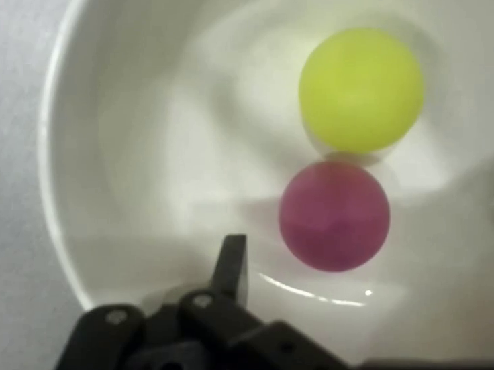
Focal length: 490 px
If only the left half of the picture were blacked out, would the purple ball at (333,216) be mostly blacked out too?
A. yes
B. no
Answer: B
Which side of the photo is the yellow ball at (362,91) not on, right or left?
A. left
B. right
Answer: A
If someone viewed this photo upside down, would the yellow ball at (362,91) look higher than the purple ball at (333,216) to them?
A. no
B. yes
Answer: A
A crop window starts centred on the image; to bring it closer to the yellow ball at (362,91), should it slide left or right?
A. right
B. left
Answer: A
